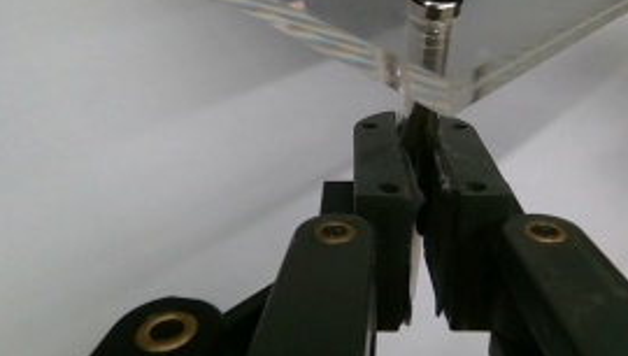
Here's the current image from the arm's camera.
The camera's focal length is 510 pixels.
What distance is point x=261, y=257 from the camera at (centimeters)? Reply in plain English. The camera sees point x=261, y=257 at a depth of 17.6 cm.
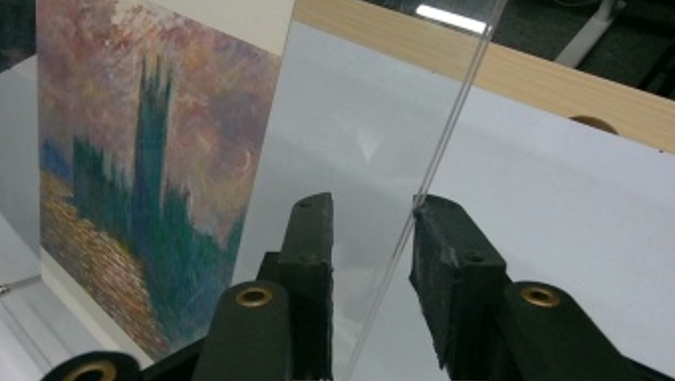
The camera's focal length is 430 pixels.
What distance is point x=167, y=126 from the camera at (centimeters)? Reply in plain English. The camera sees point x=167, y=126 at a depth of 15.5 cm.
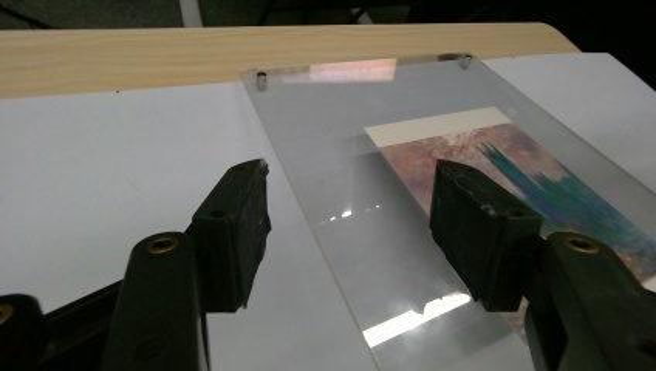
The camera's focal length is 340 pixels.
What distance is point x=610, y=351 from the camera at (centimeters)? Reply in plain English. The camera sees point x=610, y=351 at a depth of 4.7 cm.
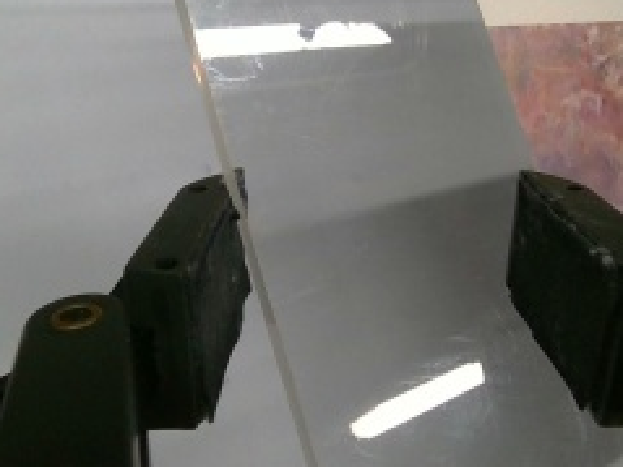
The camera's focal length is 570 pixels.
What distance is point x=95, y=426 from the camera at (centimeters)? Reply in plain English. The camera sees point x=95, y=426 at a depth of 5.6 cm.
